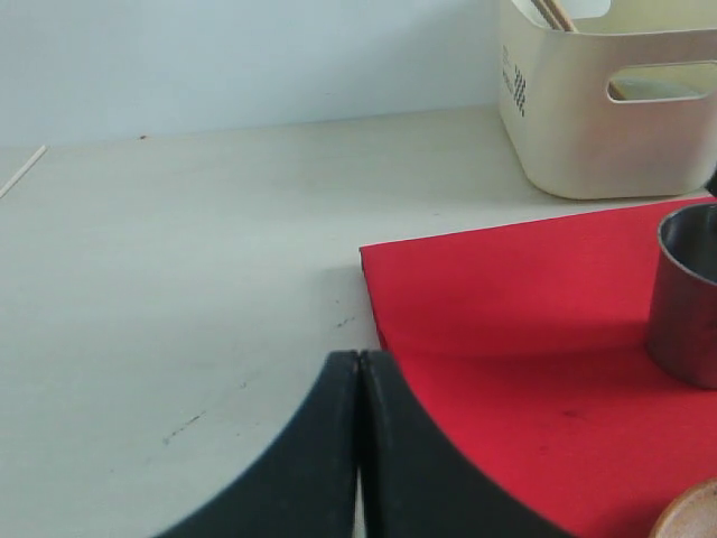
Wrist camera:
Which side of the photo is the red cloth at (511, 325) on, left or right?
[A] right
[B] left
A
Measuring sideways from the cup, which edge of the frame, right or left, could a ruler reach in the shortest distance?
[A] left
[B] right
B
